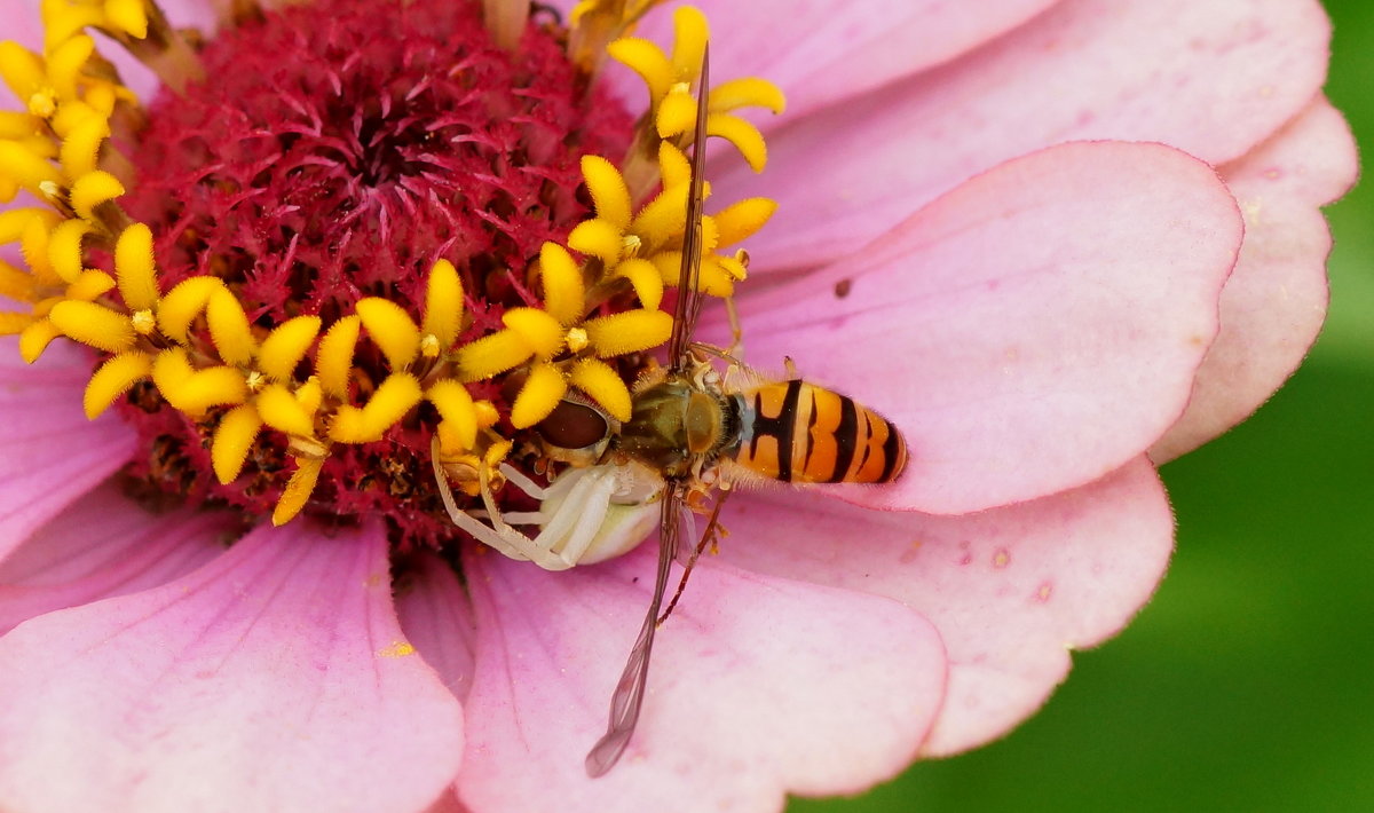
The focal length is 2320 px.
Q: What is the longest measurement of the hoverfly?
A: 0.8 in
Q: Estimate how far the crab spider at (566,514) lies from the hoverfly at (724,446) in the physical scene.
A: 0.2 in
